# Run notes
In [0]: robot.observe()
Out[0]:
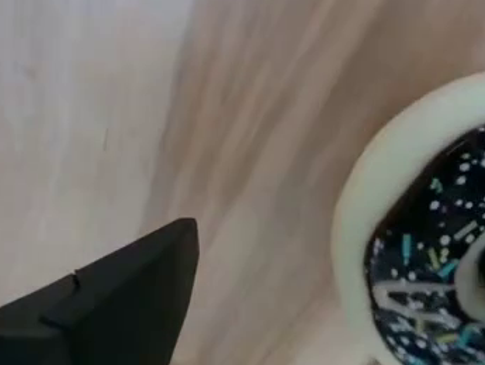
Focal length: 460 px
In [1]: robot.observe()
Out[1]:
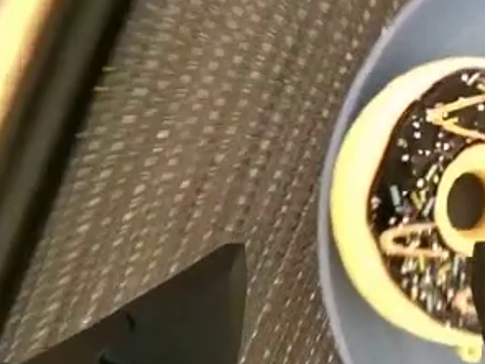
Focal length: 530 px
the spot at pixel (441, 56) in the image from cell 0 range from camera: 0.09m.
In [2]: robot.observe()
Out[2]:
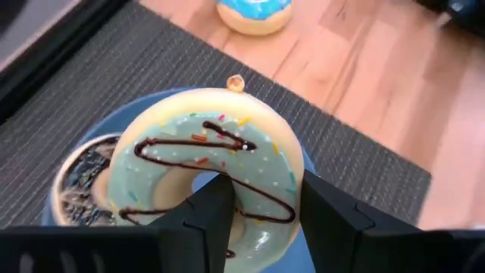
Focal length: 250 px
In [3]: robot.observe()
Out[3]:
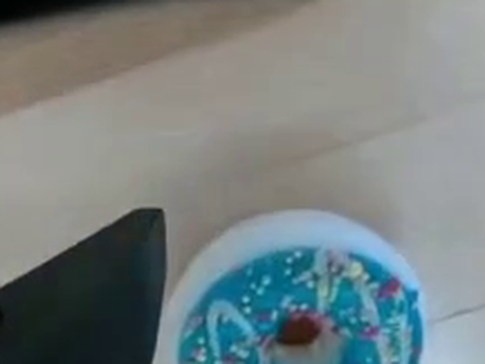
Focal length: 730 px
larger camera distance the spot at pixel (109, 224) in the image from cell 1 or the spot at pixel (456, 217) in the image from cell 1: The spot at pixel (109, 224) in the image from cell 1.
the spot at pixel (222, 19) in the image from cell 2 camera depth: 0.26m.
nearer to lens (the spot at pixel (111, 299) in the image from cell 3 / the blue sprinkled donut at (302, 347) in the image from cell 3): The spot at pixel (111, 299) in the image from cell 3.
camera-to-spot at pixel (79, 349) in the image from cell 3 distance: 0.07m.
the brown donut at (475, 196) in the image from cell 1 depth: 0.14m.
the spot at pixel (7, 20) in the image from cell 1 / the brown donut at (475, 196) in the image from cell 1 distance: 0.16m.
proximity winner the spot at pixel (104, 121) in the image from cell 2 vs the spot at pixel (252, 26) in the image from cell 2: The spot at pixel (104, 121) in the image from cell 2.
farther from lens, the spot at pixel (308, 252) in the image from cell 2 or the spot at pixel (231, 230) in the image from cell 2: The spot at pixel (308, 252) in the image from cell 2.
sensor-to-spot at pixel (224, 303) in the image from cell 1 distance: 0.09m.
